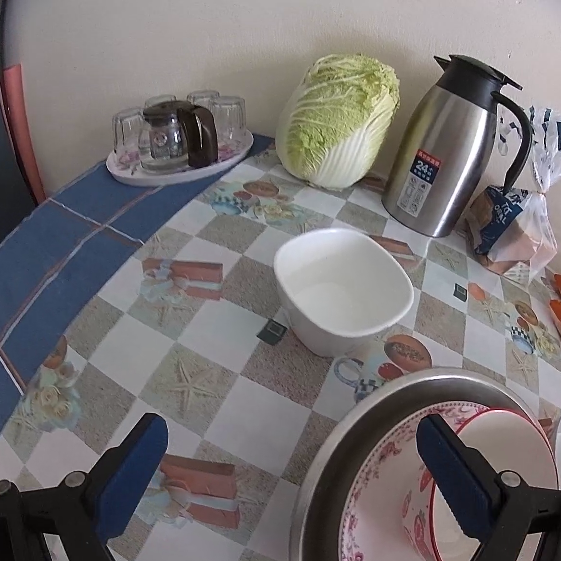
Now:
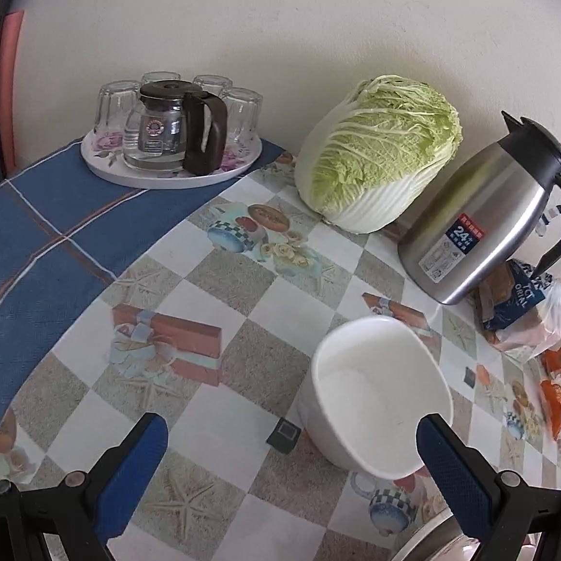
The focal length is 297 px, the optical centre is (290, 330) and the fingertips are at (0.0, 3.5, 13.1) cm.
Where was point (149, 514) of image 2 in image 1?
[160, 394]
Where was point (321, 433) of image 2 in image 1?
[300, 325]
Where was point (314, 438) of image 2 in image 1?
[297, 334]
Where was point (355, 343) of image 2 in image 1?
[321, 256]
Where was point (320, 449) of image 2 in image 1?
[303, 341]
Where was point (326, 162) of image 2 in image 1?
[293, 135]
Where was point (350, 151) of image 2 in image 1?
[307, 122]
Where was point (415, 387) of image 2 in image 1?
[381, 283]
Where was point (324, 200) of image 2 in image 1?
[301, 166]
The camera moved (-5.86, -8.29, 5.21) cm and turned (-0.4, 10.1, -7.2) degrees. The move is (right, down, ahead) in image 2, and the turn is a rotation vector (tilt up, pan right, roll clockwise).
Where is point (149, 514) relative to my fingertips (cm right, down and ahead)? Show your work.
Same point in image 1: (160, 394)
Lens distortion: too large to triangulate
Estimated depth: about 14.8 cm
Right of the camera: about -9.0 cm
Down from the camera: about 11.8 cm
From the fingertips = (right, down, depth) - fingertips = (-9.0, 11.8, 14.8) - (0.0, 3.5, 13.1) = (-9.0, 8.3, 1.7) cm
Would closing now pinch that exact spot? no
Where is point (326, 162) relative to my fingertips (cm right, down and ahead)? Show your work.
Same point in image 1: (293, 135)
Lens distortion: large, but it mostly cancels out here
Corrected for the turn = (293, 135) rotated by (0.4, -10.1, 7.2) degrees = (265, 129)
Disparity in x = 265 - 326 = -61 px
Pixels from centre = 265 - 290 = -25 px
Depth = (focal length * move right - pixels from centre * move ahead) / disparity = (297 * (-5.86) - (-25) * 5.21) / (-61) = (-1740.42 - (-130.25)) / (-61) = -1610.17 / (-61) = 26.4 cm
Right of the camera: about 3.6 cm
Down from the camera: about -17.0 cm
From the fingertips = (right, down, depth) - fingertips = (3.6, -17.0, 26.4) - (0.0, 3.5, 13.1) = (3.6, -20.5, 13.3) cm
Would closing now pinch that exact spot? no
